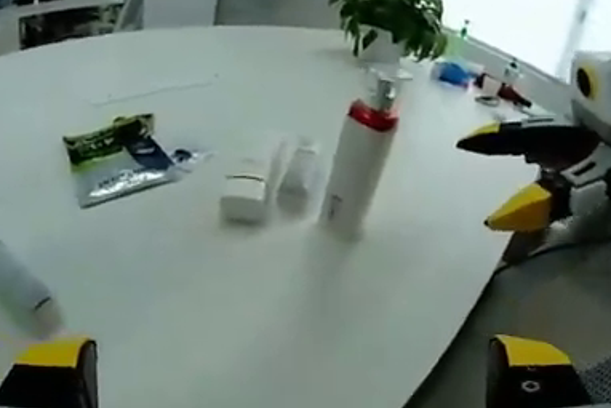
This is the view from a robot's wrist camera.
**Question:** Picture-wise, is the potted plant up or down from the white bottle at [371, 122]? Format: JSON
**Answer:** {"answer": "up"}

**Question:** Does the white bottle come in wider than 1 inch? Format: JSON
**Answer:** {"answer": true}

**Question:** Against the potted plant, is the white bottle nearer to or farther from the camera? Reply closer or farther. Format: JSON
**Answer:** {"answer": "closer"}

